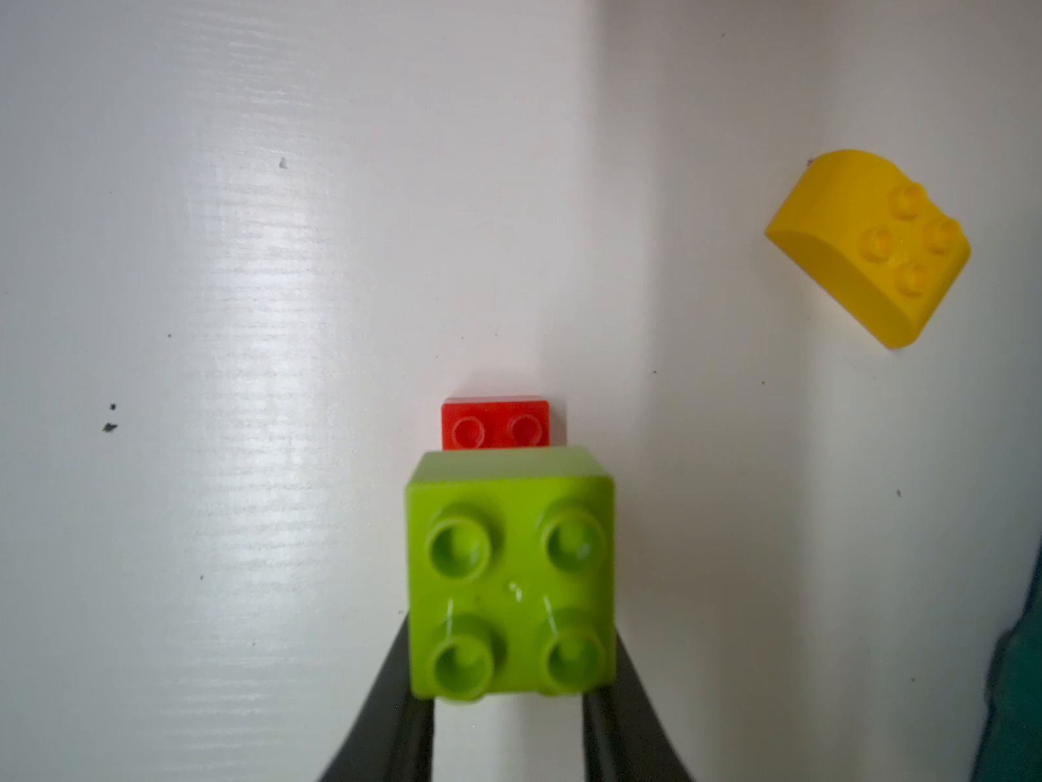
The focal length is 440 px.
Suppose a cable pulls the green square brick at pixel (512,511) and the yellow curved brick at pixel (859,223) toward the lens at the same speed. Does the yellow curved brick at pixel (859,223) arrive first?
no

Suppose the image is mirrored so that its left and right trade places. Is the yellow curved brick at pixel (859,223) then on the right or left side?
left

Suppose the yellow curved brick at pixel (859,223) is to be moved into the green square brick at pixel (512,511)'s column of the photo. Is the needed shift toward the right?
no

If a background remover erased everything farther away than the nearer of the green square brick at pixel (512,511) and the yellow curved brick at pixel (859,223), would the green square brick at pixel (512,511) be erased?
no

